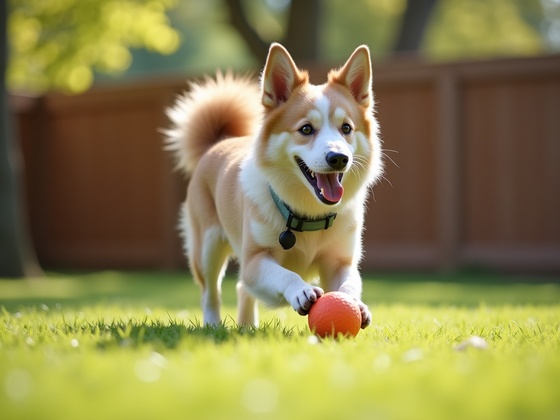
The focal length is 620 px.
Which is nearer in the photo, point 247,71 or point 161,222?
point 247,71

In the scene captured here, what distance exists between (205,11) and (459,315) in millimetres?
24360

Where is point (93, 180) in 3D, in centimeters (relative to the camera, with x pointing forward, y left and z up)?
(1052, 314, 49)

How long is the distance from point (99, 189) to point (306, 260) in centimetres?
775

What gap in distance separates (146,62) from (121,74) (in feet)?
10.0

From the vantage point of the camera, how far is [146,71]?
3398cm

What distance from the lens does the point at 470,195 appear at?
8.19 m

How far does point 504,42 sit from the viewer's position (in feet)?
74.8

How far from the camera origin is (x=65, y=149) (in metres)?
10.7

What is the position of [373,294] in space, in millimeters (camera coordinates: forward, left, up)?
(6530, -984, -892)

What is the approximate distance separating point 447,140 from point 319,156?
18.2ft

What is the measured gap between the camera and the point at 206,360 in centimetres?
215

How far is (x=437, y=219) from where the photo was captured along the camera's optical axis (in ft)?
27.1

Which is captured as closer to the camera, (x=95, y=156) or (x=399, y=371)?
(x=399, y=371)

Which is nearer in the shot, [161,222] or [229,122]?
[229,122]

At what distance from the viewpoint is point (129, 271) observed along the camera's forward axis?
32.6ft

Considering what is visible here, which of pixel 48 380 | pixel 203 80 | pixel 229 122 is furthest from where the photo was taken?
pixel 203 80

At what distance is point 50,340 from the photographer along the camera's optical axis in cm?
267

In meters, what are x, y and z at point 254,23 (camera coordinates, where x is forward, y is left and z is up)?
(12.89, 0.53, 3.86)

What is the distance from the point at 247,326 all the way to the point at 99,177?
7.64 meters

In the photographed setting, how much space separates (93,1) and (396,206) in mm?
6505

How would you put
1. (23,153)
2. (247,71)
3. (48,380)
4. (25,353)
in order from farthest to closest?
(23,153) > (247,71) > (25,353) > (48,380)

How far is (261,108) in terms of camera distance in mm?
3968
